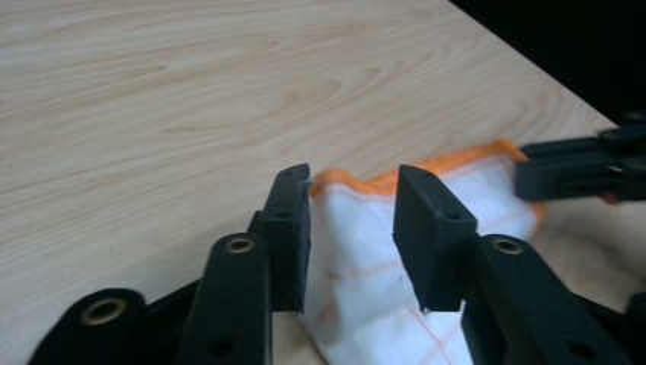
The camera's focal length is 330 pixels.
How distant is the point at (521,41) from the point at (396,161) (centimeters)? Round it. Say it as you would aloud.
Thirty-seven centimetres
how about the point at (174,161), is it farther than 45 centimetres from the camera
No
How far does the camera sit from the point at (521,41) (centimeters)? Round it. Say it as you would aloud.
Forty-seven centimetres
Tell me how far into the scene the point at (412,242) sits, measured from the camera. I need it in centimeters. Round it. Say it as you would aloud.
Nine centimetres
